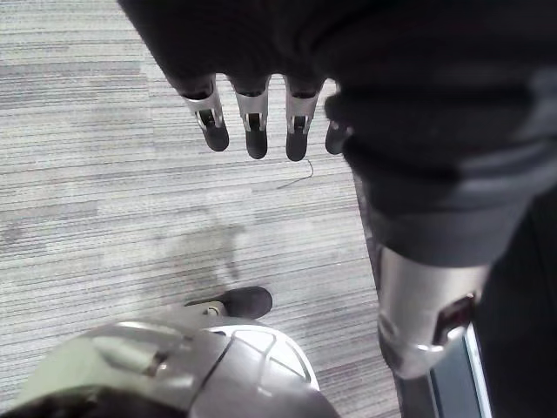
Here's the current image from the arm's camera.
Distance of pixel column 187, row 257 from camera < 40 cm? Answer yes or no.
No

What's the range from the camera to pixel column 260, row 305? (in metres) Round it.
Estimated at 0.54 m.

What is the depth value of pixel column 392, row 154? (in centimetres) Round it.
It's about 6 cm away.

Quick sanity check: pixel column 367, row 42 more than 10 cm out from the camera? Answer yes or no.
No

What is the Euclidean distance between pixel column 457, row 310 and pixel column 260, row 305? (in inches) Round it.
Approximately 19 in.

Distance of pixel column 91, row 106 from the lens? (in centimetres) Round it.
The camera is 56 cm from pixel column 91, row 106.

